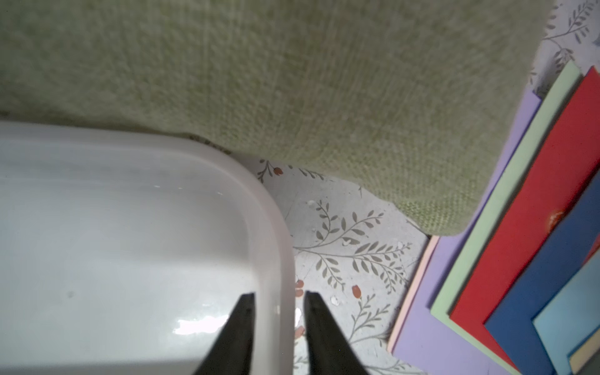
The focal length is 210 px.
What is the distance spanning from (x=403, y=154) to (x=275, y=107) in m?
0.046

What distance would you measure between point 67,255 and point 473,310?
276mm

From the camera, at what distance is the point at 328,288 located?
0.476 ft

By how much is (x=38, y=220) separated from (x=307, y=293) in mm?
158

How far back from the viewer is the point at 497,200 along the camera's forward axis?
16.2cm

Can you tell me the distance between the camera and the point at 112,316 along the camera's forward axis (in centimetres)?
12.7

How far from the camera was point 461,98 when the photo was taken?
0.062m

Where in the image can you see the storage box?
(276,233)

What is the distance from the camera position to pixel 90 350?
0.125 meters

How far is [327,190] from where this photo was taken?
14.6 cm

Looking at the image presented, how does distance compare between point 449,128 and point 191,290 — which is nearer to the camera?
point 449,128

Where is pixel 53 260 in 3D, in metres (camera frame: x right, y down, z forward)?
(-0.136, 0.041, 0.123)

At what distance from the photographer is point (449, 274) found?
156mm

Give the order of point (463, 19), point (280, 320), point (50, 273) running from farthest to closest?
point (50, 273) > point (280, 320) > point (463, 19)

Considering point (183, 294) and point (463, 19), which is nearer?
point (463, 19)

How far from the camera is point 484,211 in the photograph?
0.160 m

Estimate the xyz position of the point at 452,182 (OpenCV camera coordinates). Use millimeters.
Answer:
(63, -1, 79)

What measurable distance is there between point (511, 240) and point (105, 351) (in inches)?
11.46
